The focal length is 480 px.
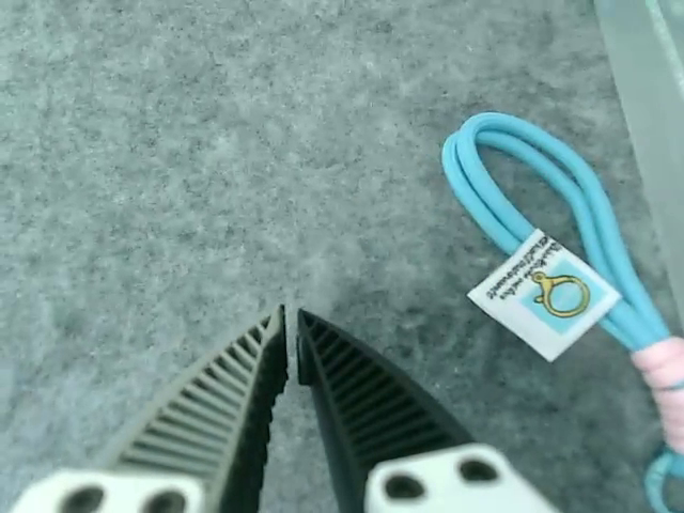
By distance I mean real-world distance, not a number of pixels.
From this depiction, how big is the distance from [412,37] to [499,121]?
0.146 feet

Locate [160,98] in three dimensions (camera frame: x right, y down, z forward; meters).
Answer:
(-0.061, -0.055, 0.165)

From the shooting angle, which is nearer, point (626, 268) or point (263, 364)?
point (263, 364)

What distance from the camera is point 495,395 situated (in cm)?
13.5

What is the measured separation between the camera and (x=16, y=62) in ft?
0.570

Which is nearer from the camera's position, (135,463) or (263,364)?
(135,463)

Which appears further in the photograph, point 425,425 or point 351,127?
point 351,127

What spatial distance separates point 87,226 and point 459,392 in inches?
4.98

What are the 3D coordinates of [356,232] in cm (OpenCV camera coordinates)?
(0.5, -0.9, 14.9)

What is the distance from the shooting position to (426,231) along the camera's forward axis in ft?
0.483

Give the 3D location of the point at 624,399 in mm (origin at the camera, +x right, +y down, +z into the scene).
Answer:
(77, 38, 131)

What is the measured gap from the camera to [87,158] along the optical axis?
0.532 ft

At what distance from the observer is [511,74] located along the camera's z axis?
15.6cm

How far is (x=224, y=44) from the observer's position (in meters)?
0.168

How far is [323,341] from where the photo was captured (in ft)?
0.384

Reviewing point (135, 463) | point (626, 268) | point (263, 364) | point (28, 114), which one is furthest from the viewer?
point (28, 114)

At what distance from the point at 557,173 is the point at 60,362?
0.522 feet

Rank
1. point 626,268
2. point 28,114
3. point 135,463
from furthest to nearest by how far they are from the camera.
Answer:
point 28,114 → point 626,268 → point 135,463

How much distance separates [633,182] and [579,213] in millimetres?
21

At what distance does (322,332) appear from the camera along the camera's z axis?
12.2cm

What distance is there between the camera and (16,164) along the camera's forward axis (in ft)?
0.537

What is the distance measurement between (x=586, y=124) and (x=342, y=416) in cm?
11.9

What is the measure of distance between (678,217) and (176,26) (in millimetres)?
174
